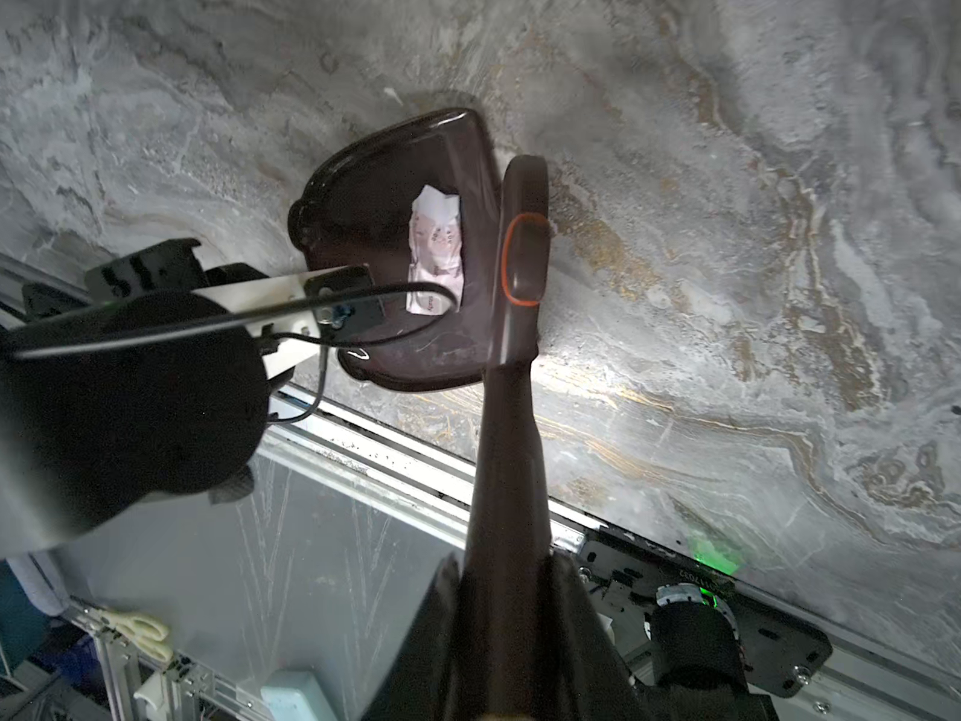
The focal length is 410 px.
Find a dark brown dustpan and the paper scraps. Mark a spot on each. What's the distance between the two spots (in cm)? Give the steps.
Dark brown dustpan: pixel (385, 203), depth: about 28.1 cm
Paper scraps: pixel (435, 247), depth: about 28.5 cm
Offset in the image plane: about 4.4 cm
Depth offset = 28.5 - 28.1 = 0.4 cm
Total distance = sqrt(offset in the image plane^2 + depth offset^2) = sqrt(4.4^2 + 0.4^2) = 4.4 cm
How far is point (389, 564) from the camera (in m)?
0.42
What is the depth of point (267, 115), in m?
0.30
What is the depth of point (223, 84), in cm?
30.3
